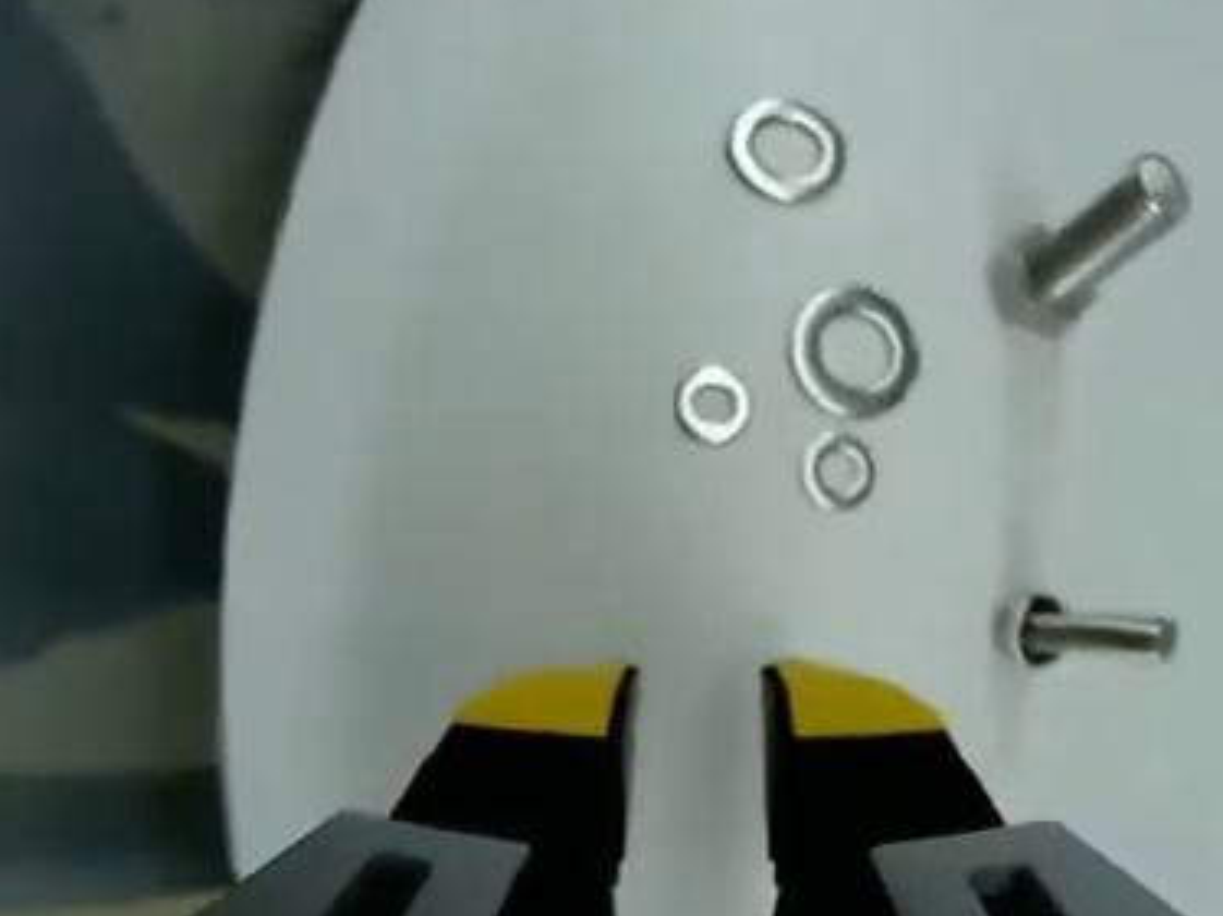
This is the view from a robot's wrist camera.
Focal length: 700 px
Which way the small washer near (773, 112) moves to reach the silver bolt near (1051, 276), left or right in the image: right.
Looking at the image, the small washer is positioned relative to the silver bolt in this vertical direction: up.
